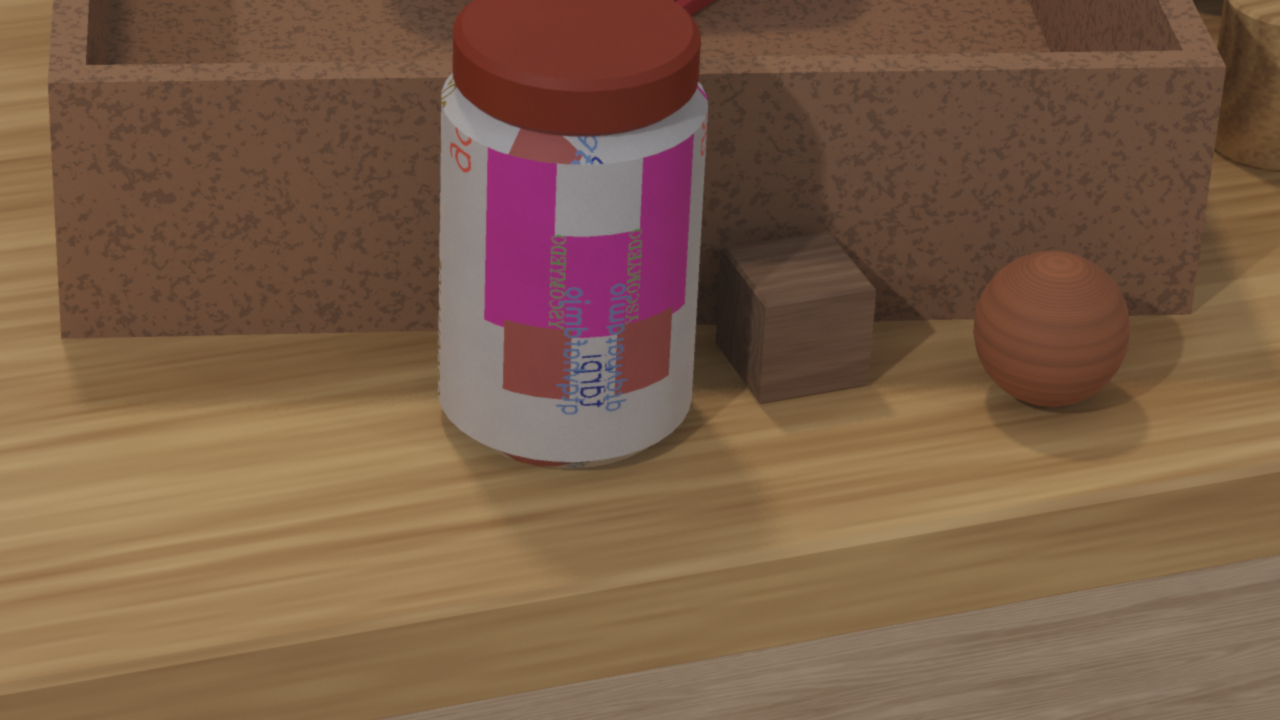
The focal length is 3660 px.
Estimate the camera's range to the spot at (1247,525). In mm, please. 929
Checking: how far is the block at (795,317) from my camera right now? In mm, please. 925
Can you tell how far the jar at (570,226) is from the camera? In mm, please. 864
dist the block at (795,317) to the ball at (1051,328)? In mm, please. 64
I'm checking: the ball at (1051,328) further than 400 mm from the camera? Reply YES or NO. YES
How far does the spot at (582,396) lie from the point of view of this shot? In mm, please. 890
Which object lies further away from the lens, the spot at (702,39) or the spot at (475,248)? spot at (702,39)
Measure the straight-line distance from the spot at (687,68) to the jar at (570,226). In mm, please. 46
